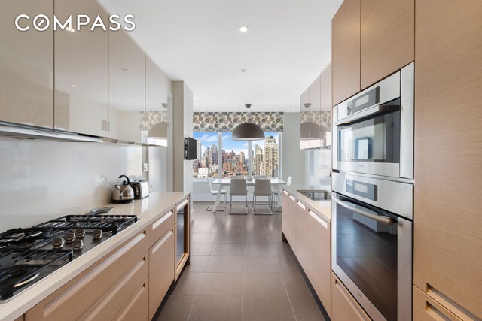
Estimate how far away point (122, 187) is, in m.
2.281
